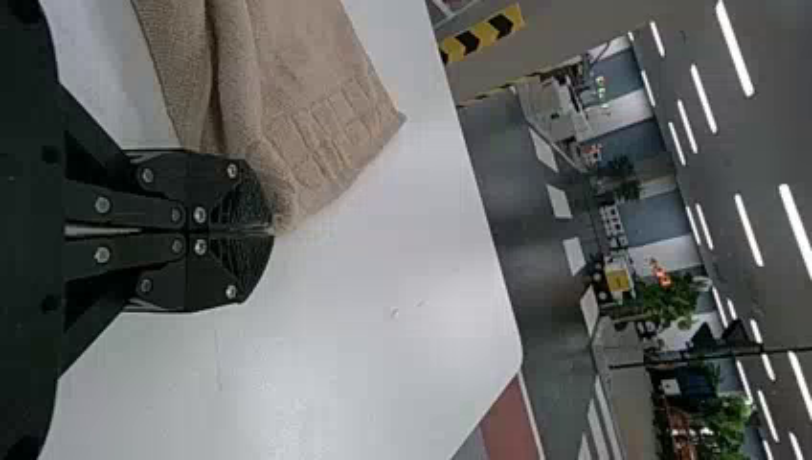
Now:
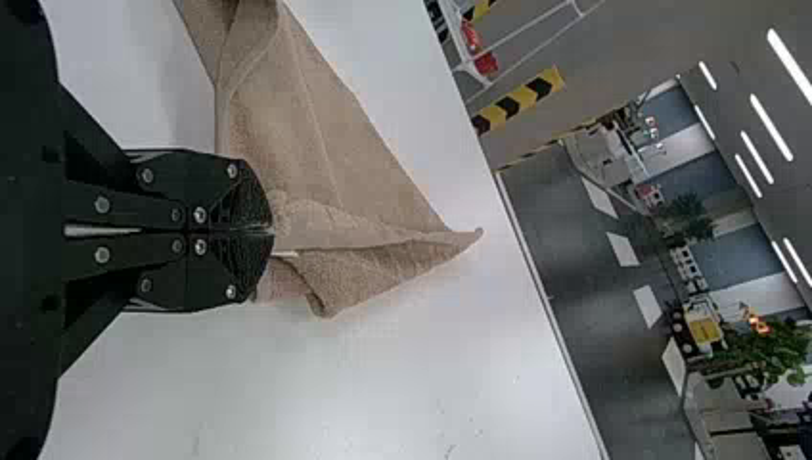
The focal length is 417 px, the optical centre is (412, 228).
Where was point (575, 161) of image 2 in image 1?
[525, 112]
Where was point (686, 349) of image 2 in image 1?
[601, 296]
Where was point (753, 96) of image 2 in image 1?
[694, 67]
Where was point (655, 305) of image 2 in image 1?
[581, 256]
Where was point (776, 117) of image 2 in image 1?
[709, 90]
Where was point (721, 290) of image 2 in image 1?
[637, 247]
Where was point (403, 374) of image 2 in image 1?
[354, 244]
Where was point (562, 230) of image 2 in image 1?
[505, 177]
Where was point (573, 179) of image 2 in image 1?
[521, 129]
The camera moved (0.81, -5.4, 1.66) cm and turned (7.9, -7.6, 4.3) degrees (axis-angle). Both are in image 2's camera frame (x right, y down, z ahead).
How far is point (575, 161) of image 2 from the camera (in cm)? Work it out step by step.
In image 1: (525, 112)
Lens distortion: small
Corrected for the turn = (525, 112) rotated by (-7.9, 7.6, -4.3) degrees = (575, 158)
Shift in y = 158 - 161 = -3 px, too small to triangulate
Depth by eye ≈ 651.7 cm
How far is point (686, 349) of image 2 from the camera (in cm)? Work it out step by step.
In image 1: (601, 296)
Lens distortion: small
Corrected for the turn = (601, 296) rotated by (-7.9, 7.6, -4.3) degrees = (688, 346)
Shift in y = 346 - 349 = -3 px, too small to triangulate
Depth by eye ≈ 743.4 cm
